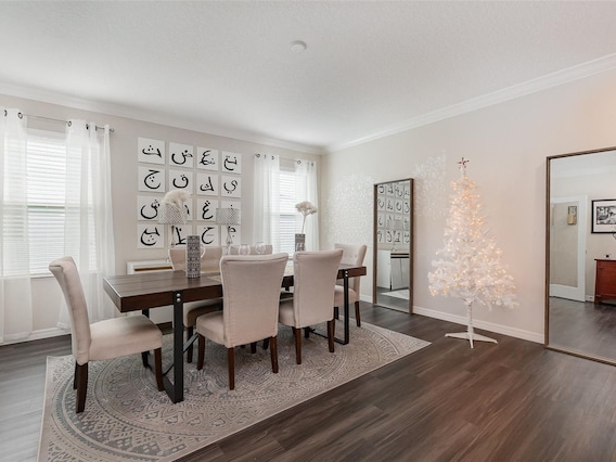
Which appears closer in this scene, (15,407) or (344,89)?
(15,407)

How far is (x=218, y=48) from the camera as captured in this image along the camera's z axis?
267 centimetres

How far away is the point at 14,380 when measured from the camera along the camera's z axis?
8.35 ft

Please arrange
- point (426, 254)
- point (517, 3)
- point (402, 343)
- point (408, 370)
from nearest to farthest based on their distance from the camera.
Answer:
point (517, 3)
point (408, 370)
point (402, 343)
point (426, 254)

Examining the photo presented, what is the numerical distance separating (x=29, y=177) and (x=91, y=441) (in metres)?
3.08

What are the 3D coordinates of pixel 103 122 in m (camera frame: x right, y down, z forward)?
(-2.55, -1.36, 3.91)

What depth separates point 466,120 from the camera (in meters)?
3.79

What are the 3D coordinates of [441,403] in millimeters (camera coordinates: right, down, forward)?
(935, 1204, 2124)

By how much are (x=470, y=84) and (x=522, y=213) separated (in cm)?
151

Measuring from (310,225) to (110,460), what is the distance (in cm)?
449

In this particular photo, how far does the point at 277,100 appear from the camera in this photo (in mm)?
3720

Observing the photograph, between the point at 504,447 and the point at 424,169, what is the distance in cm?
332

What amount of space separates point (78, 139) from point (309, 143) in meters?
3.39

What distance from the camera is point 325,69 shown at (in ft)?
9.84

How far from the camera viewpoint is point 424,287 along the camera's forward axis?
14.0ft

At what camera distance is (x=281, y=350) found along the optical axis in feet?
10.1

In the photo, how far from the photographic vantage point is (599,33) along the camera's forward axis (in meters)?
2.39

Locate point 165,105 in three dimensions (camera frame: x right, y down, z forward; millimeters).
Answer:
(-1797, -1585, 3936)

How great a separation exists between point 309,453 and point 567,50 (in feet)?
12.2

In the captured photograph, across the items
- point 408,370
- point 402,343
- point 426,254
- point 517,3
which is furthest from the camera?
point 426,254

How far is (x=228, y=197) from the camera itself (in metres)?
4.86

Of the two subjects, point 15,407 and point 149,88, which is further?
point 149,88

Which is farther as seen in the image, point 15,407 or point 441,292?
point 441,292
